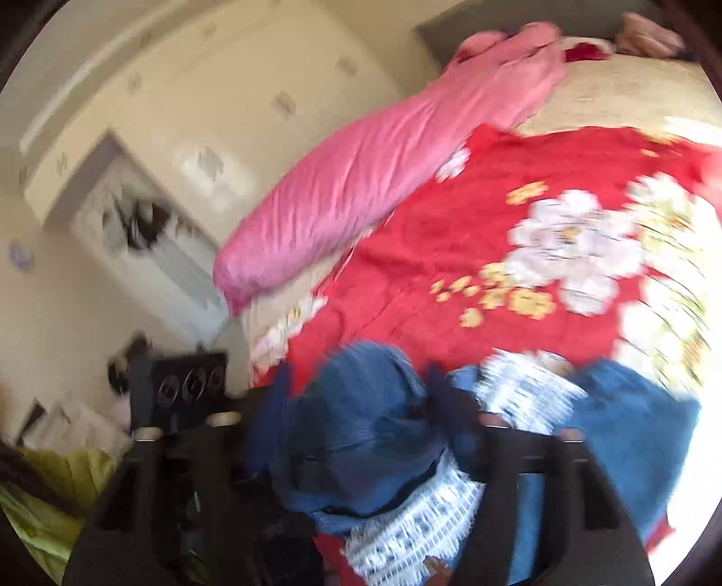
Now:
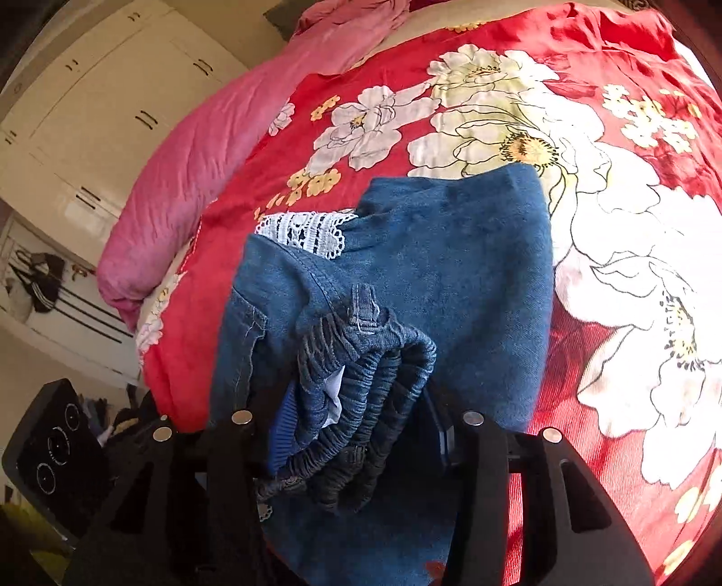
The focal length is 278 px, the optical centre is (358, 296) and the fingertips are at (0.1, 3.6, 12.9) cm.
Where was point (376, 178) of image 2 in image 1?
[603, 358]
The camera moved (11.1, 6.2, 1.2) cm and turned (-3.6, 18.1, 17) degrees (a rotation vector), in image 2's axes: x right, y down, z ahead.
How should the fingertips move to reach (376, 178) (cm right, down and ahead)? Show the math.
Match in image 1: (603, 358)
Lens distortion: too large to triangulate
Depth ≈ 16.2 cm
Right of the camera ≈ 1.1 cm
Down from the camera ≈ -7.4 cm
Offset = (right, down, depth) − fingertips = (1.1, -7.4, 16.2) − (0.1, 3.6, 12.9) = (1.0, -11.0, 3.3) cm
Between the fingers? no
